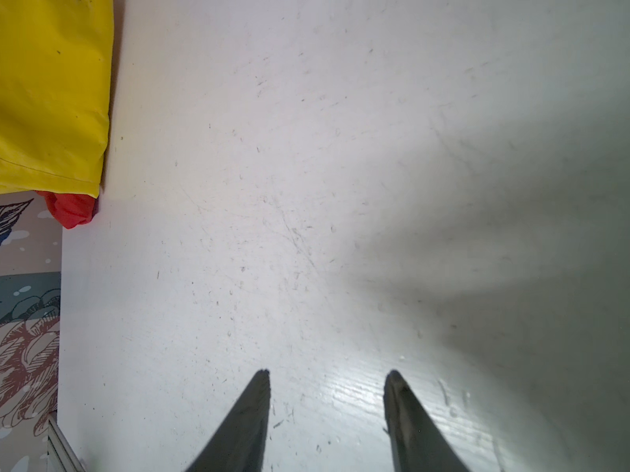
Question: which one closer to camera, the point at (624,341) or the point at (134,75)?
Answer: the point at (624,341)

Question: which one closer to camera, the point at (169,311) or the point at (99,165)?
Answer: the point at (169,311)

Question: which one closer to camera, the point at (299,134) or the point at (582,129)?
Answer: the point at (582,129)

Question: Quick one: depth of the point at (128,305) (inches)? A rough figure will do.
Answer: 13 in

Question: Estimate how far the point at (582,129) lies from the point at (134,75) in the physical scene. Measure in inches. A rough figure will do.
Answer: 17 in

